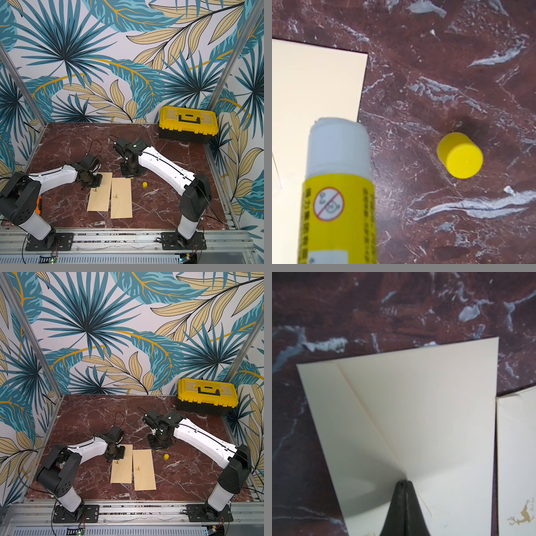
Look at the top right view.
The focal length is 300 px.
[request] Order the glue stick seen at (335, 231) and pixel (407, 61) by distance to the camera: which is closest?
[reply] The glue stick seen at (335, 231) sits closer.
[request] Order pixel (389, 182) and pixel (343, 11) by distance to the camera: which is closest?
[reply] Pixel (343, 11) sits closer.
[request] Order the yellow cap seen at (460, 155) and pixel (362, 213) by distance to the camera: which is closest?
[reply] Pixel (362, 213) sits closer.
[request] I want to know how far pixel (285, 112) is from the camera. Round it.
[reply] Somewhere near 0.22 meters.
